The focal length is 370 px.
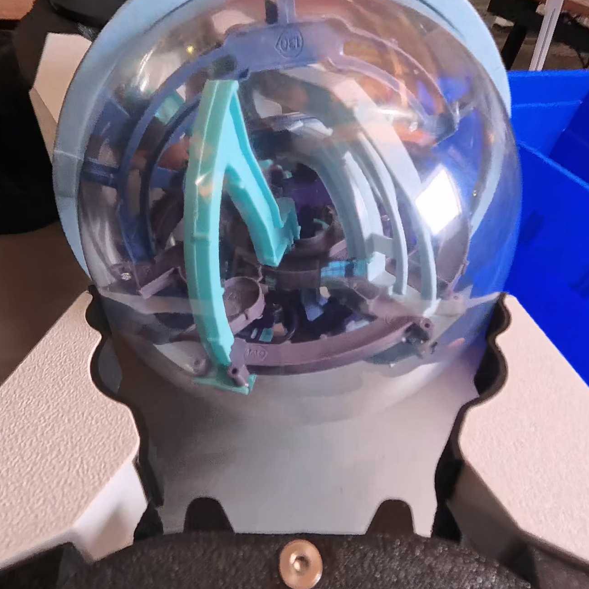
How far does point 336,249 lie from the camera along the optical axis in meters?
0.101

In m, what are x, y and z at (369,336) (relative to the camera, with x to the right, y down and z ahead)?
(0.021, 0.012, 0.101)

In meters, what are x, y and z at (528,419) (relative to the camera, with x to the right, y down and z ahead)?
(0.048, 0.026, 0.073)

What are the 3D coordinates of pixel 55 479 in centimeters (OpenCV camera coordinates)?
(-4.2, 3.3, 6.3)

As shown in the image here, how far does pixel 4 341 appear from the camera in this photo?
0.211 meters

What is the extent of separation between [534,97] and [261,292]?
14.59 inches

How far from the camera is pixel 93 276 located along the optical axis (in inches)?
4.46

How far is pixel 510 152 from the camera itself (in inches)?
4.21

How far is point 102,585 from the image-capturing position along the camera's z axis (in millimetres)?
46

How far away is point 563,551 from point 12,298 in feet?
0.929

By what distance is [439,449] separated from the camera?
0.190 meters

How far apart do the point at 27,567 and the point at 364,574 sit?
48 mm

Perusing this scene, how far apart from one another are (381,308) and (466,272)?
0.027 meters

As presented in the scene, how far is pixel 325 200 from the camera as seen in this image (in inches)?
4.01

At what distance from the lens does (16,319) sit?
0.222 m

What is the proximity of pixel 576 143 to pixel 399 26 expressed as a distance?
378mm

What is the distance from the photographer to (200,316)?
0.308 feet

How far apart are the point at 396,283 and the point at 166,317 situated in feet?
0.215
